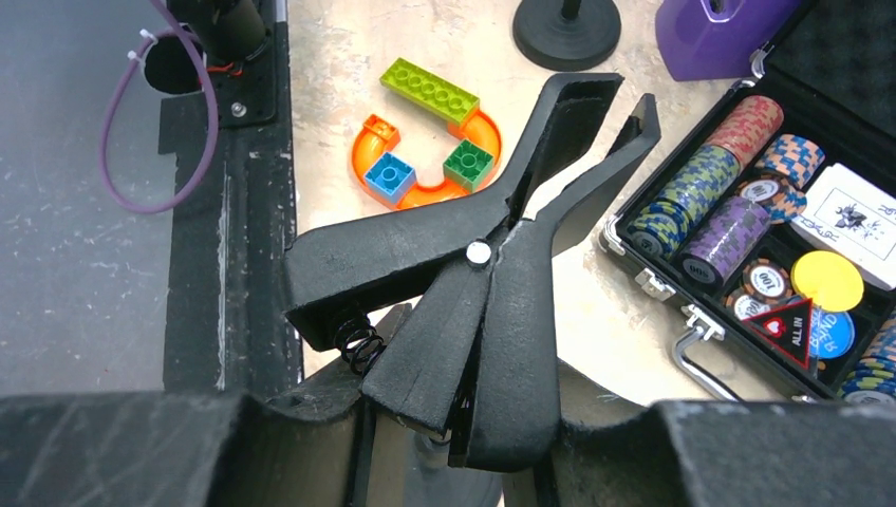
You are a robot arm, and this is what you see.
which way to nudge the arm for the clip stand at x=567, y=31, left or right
right
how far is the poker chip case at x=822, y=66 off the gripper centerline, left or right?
right: 12.2 in
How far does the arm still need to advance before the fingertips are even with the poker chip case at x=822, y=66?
about 11.7 in
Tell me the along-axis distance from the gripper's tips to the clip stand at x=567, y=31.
about 15.6 in
